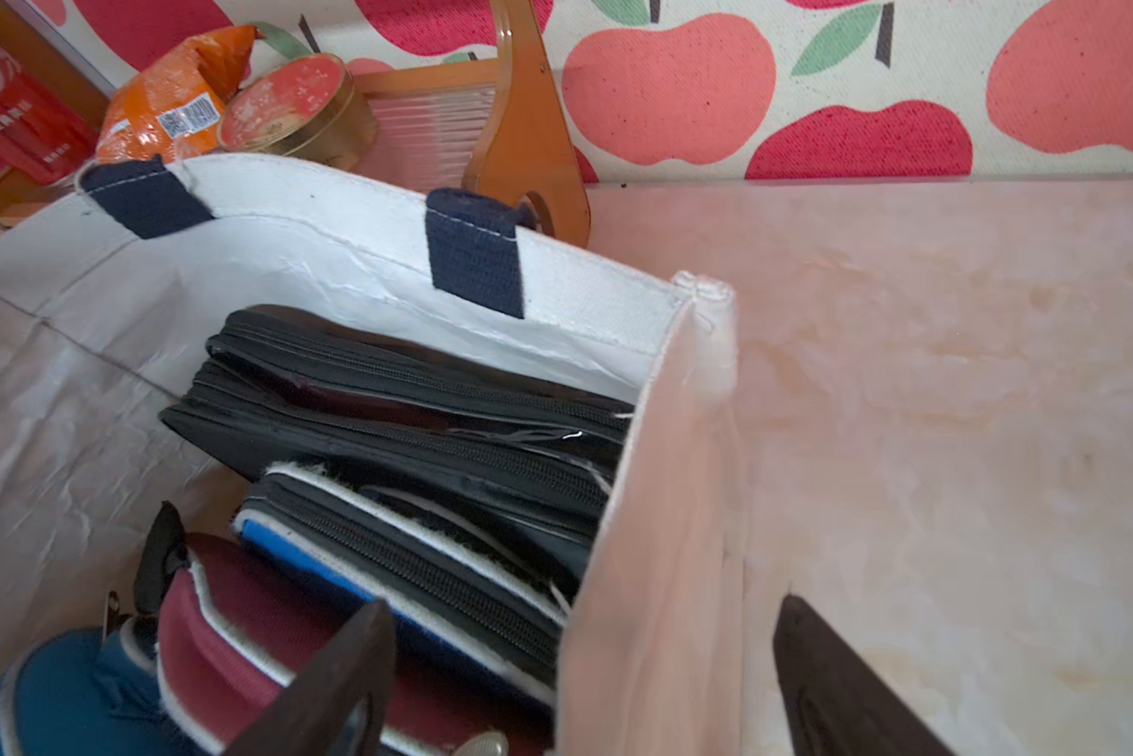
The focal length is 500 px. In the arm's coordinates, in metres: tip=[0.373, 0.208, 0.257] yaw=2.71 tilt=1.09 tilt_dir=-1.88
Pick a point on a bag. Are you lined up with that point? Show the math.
Bag: at (21, 459)
Going straight down, the gripper lands at: (679, 692)
Gap right in the picture: about -0.255 m
Gap up in the picture: about 0.069 m
Picture right, in the arm's axes = (cos(yaw), sin(yaw)) = (cos(2.71), sin(2.71)) = (-0.908, 0.418)
Picture up, in the arm's axes = (-sin(yaw), cos(yaw)) = (-0.418, -0.908)
Move = gap right * picture right + gap up * picture up = -0.255 * (-0.908, 0.418) + 0.069 * (-0.418, -0.908) = (0.203, -0.169) m
Target = tip + move = (0.373, 0.208) + (0.203, -0.169) = (0.576, 0.039) m
Distance to move = sqrt(0.203^2 + (-0.169)^2) = 0.264 m
Lined up (within 0.02 m)? 0.264 >= 0.02, so no
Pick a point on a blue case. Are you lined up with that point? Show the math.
Blue case: at (51, 714)
Going straight down, the gripper lands at: (679, 692)
Gap right in the picture: about -0.209 m
Gap up in the picture: about -0.014 m
Picture right, in the arm's axes = (cos(yaw), sin(yaw)) = (cos(2.71), sin(2.71)) = (-0.908, 0.418)
Picture up, in the arm's axes = (-sin(yaw), cos(yaw)) = (-0.418, -0.908)
Move = gap right * picture right + gap up * picture up = -0.209 * (-0.908, 0.418) + (-0.014) * (-0.418, -0.908) = (0.196, -0.075) m
Target = tip + move = (0.373, 0.208) + (0.196, -0.075) = (0.569, 0.133) m
Distance to move = sqrt(0.196^2 + (-0.075)^2) = 0.210 m
Lined up (within 0.02 m)? 0.210 >= 0.02, so no
